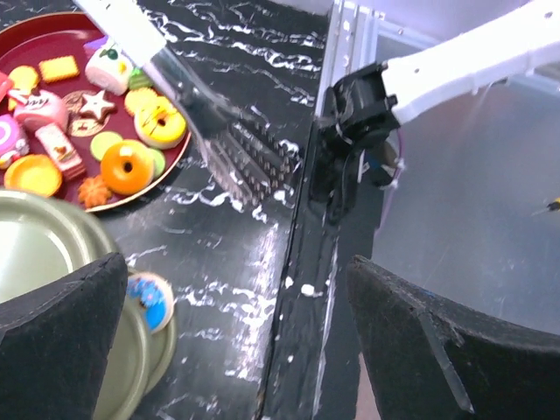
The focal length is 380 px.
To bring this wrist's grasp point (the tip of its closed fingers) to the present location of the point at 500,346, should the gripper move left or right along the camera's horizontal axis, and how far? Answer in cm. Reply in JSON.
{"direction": "right", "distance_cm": 5.4}

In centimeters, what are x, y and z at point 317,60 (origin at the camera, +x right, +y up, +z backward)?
(6.0, 24.9, -64.3)

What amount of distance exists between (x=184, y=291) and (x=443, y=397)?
16.55 inches

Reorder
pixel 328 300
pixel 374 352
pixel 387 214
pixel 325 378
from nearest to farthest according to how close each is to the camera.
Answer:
pixel 374 352
pixel 325 378
pixel 328 300
pixel 387 214

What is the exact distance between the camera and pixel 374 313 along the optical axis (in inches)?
4.75

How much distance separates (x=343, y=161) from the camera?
1.885ft

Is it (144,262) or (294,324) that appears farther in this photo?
(294,324)

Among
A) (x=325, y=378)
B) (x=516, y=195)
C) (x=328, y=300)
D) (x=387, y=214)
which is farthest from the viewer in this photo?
(x=516, y=195)

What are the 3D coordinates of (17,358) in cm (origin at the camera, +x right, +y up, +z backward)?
(-5.4, -3.0, -7.1)

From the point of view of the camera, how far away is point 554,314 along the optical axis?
24.46 inches

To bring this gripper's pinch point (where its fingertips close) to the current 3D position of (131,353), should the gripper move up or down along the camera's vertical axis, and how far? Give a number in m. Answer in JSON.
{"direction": "down", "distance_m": 0.100}

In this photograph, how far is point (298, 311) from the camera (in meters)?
0.50

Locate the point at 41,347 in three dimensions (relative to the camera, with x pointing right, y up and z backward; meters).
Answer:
(-0.054, -0.031, -0.080)

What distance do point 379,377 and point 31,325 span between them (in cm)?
9.5

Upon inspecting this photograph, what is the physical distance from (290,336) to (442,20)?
0.61 meters

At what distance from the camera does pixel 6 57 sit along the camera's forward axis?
1.592ft

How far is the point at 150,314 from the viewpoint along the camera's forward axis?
406mm

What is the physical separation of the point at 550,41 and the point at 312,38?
0.36m

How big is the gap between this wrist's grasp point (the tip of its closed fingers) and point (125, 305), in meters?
0.20

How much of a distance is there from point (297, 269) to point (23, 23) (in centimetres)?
51.0

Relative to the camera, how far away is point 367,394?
494 mm

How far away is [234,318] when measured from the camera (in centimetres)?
47.5

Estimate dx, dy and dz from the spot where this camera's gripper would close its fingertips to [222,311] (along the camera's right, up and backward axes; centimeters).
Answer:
(-5.5, -11.0, -32.5)

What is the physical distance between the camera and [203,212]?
50.6 cm

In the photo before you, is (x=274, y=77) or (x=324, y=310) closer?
(x=324, y=310)

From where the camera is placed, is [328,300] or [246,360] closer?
[246,360]

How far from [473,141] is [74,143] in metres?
0.64
